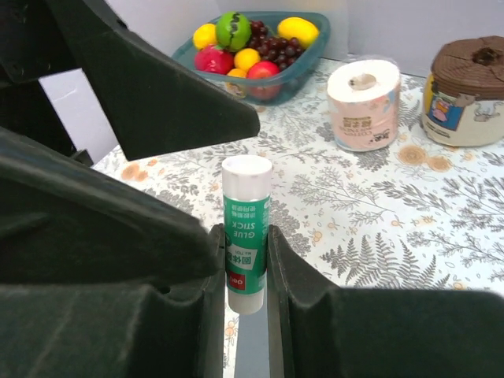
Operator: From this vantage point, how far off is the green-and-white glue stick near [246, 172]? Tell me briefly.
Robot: Around 0.115 m.
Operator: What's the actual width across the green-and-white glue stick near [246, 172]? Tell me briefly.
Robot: Roughly 0.017 m.
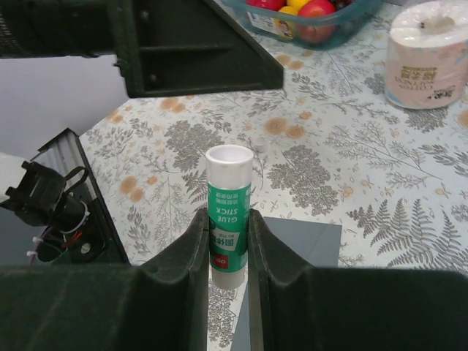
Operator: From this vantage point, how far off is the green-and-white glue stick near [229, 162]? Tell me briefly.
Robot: Around 0.113 m.
